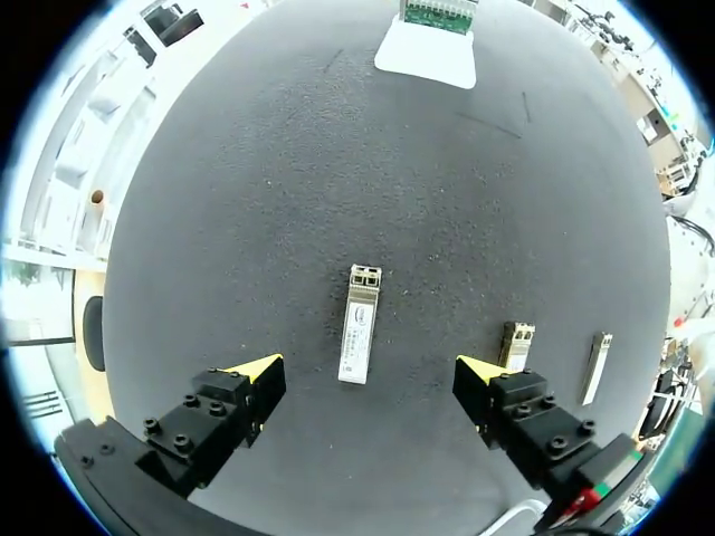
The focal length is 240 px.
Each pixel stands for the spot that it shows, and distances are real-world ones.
(1) Measure how far point (451,246) and point (465,209) are from each other.
Solution: 2.4 centimetres
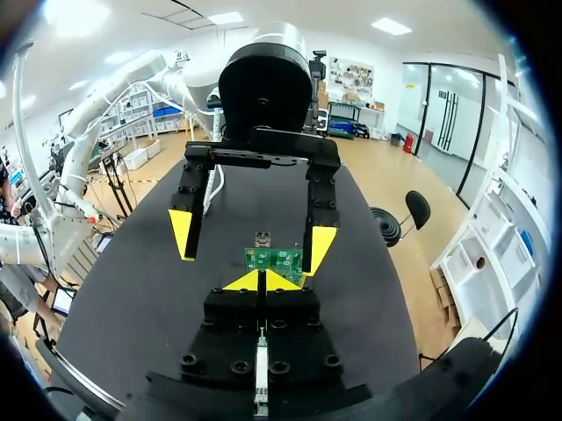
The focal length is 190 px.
(2) Measure how far point (382,165) and point (424,171) are from each other.
Solution: 104.9 centimetres
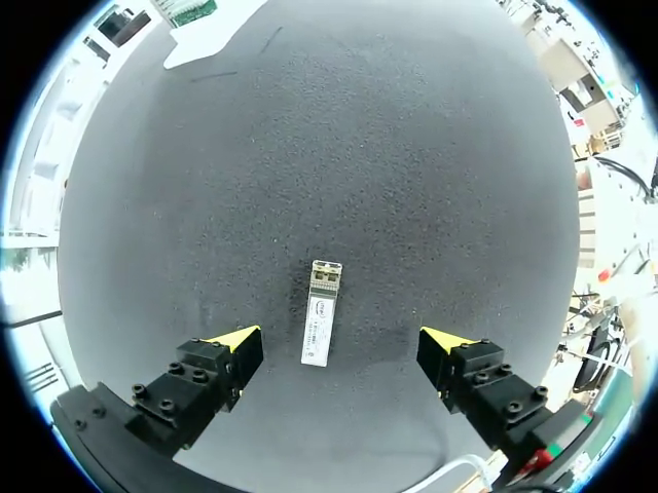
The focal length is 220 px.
(3) Measure how far point (433,147) and point (258,206) are from each other.
Solution: 10.9 centimetres
